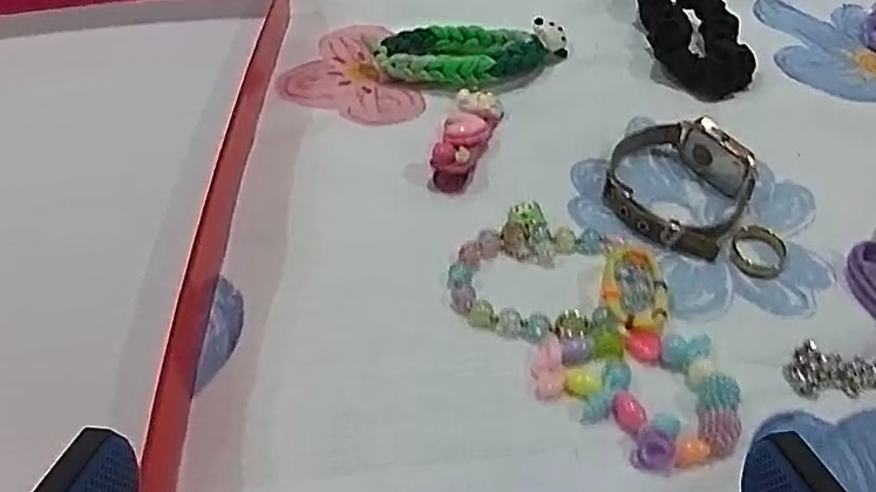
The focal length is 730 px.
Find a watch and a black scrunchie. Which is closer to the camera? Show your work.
Watch: pixel (711, 155), depth: about 28.7 cm
Black scrunchie: pixel (718, 70), depth: about 32.0 cm
Compare the depths: 28.7 < 32.0
Answer: watch
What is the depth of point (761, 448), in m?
0.10
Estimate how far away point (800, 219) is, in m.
0.28
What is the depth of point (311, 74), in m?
0.32
